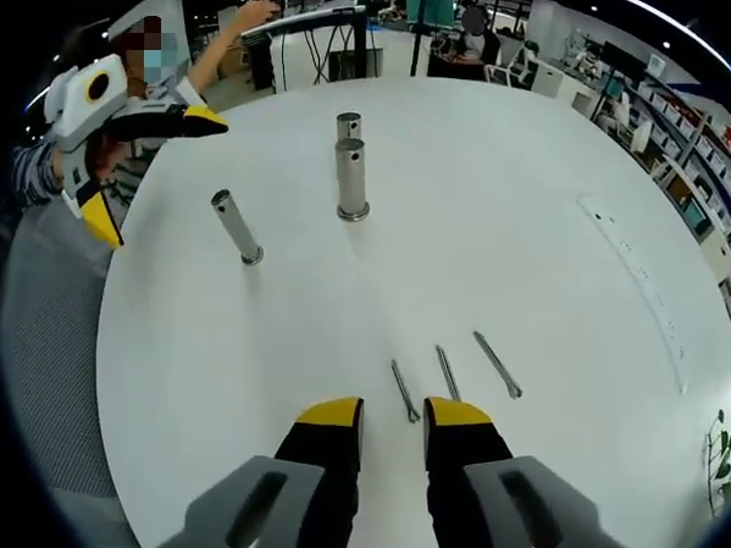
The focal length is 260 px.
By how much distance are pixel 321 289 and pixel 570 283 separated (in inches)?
8.00

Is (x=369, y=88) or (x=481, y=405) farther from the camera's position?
(x=369, y=88)

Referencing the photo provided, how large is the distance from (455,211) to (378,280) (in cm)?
9.6

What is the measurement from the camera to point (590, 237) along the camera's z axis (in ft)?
0.654

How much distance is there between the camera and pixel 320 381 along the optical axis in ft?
0.455

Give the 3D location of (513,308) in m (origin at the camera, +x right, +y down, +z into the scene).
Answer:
(0.104, 0.023, 0.160)

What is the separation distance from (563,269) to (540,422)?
133 mm

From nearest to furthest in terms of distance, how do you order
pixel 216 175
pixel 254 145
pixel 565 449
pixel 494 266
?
1. pixel 565 449
2. pixel 494 266
3. pixel 216 175
4. pixel 254 145

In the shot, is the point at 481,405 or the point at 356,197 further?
the point at 356,197

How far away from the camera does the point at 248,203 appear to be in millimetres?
220

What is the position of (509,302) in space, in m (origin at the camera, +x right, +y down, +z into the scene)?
(0.102, 0.019, 0.162)

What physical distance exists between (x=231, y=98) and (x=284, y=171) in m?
3.589

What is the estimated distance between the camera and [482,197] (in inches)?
8.71

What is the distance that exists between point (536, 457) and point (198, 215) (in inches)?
13.56

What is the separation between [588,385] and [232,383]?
249 mm

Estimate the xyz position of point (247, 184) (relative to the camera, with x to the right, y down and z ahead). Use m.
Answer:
(-0.123, -0.092, 0.236)

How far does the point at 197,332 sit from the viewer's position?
0.504 ft

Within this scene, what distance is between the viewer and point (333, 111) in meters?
0.327

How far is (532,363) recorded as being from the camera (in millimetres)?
138

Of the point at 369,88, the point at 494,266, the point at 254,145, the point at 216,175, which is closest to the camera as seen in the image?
the point at 494,266

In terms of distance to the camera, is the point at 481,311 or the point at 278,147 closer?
the point at 481,311

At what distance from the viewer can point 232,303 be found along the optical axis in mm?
166

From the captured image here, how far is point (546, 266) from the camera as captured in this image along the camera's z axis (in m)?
0.179
